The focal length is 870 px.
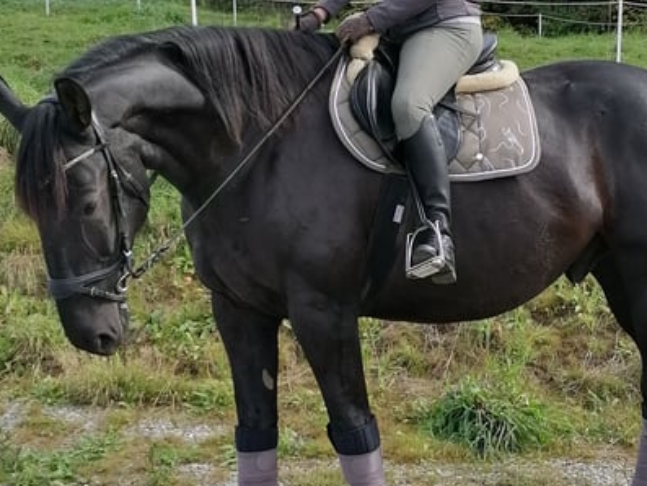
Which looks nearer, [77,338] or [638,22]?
[77,338]

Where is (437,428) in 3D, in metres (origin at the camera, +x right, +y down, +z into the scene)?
(0.70, 1.12, 5.38)

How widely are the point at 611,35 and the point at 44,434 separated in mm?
11119

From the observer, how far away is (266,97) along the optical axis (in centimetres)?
334

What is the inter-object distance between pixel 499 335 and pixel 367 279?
310 centimetres

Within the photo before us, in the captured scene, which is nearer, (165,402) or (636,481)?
(636,481)

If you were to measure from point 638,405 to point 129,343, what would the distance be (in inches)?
138

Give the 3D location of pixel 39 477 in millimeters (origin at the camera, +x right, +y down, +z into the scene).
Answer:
(-1523, 1254, 4934)

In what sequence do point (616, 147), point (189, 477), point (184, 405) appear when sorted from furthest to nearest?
point (184, 405) > point (189, 477) > point (616, 147)

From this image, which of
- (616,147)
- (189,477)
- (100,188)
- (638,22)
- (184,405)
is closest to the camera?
(100,188)

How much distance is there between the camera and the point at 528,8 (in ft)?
50.0

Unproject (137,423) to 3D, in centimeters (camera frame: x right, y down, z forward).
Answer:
(-116, 113, 569)

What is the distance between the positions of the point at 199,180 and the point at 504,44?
1035 cm

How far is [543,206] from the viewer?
11.7 ft

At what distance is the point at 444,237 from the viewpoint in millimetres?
3233

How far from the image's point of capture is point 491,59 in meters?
3.69

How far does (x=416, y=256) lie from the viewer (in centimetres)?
327

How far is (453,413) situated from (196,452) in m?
1.55

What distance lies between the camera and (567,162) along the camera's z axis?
3.63 m

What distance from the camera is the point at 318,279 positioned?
3.33 m

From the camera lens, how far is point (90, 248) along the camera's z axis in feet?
9.83

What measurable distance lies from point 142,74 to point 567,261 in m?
1.92

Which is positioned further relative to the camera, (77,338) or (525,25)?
(525,25)
